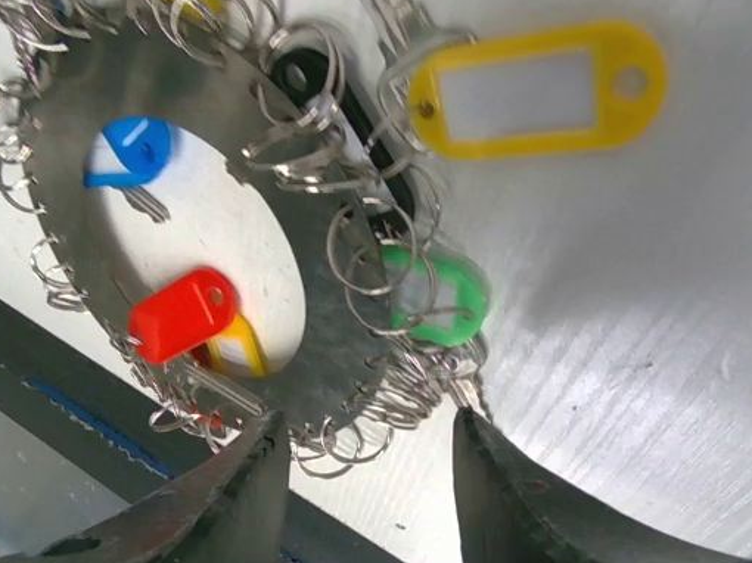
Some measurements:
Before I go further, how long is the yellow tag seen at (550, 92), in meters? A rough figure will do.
0.05 m
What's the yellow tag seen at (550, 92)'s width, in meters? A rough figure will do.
0.02 m
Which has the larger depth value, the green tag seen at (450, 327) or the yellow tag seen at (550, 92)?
the green tag
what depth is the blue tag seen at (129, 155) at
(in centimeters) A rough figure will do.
18 cm
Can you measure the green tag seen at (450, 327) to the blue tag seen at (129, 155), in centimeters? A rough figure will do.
10 cm
